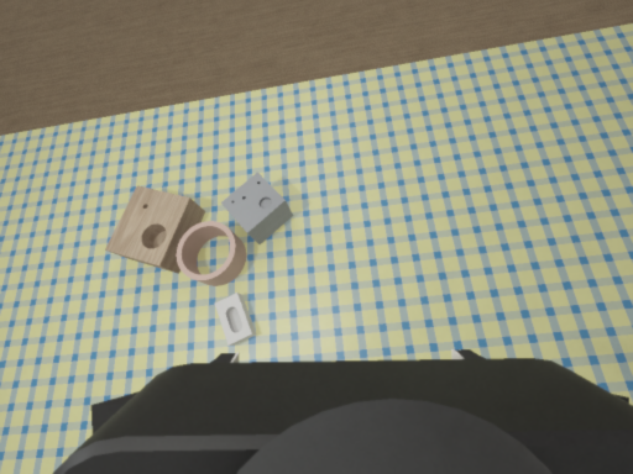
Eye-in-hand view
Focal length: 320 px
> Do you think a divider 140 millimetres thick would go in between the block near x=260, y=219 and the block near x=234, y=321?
No
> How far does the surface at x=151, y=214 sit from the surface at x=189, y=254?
Roughly 88 millimetres
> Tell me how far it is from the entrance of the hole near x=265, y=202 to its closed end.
Roughly 7 millimetres
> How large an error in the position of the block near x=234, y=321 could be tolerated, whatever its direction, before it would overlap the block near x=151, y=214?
Roughly 91 millimetres
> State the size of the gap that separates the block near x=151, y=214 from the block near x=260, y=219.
Roughly 56 millimetres
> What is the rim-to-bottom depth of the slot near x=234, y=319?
Roughly 13 millimetres
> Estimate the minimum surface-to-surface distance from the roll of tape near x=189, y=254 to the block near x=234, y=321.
Roughly 27 millimetres
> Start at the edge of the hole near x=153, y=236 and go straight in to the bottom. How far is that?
Roughly 31 millimetres
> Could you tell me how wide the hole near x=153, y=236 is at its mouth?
Roughly 41 millimetres
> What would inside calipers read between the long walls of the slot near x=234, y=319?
Roughly 19 millimetres
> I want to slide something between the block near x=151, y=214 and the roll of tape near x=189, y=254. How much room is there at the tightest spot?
Roughly 11 millimetres
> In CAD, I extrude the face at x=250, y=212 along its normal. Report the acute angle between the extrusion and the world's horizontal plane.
Roughly 90 degrees
